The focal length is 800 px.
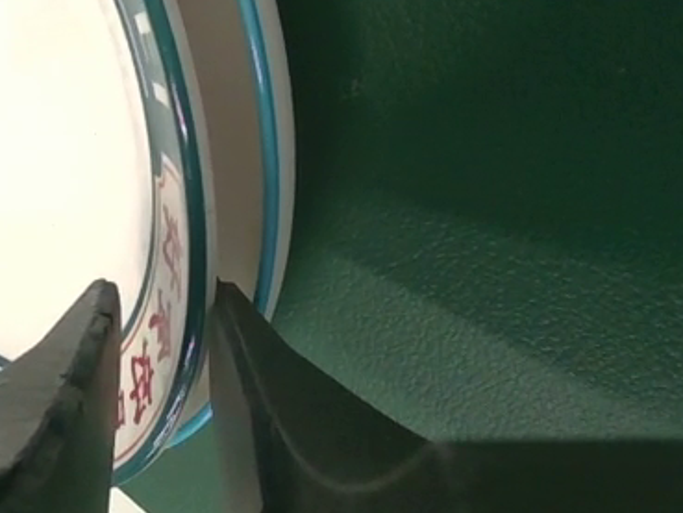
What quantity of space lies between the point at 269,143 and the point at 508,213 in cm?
4.1

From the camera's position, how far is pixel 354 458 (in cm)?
7.4

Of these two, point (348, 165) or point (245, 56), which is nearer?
point (245, 56)

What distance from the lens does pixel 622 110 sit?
4.82 inches

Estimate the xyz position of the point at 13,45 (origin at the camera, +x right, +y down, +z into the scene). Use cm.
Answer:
(-7.7, -5.0, 17.5)

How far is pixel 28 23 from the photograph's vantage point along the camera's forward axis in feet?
0.555

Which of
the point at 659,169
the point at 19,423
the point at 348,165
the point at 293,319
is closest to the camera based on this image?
the point at 19,423

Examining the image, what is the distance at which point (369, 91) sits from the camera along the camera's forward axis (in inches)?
5.57

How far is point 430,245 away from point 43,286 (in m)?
0.110

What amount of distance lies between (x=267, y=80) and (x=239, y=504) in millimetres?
66

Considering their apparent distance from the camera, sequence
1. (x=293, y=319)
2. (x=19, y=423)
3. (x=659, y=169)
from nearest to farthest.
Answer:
(x=19, y=423) < (x=659, y=169) < (x=293, y=319)

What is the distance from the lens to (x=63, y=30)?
0.165 metres

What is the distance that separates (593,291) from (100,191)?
0.104 metres

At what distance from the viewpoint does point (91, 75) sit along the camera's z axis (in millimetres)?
165

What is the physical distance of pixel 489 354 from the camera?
0.153 meters

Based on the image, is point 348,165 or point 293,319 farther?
point 293,319

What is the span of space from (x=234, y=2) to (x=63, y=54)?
65 mm

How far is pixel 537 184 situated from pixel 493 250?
1.5cm

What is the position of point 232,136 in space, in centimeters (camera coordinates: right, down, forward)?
(-1.8, -2.0, 13.1)

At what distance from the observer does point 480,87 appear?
0.431 feet

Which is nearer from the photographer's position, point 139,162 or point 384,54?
point 384,54

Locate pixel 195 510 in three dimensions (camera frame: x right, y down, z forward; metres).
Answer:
(-0.042, 0.072, 0.229)

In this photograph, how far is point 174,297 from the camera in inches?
5.39
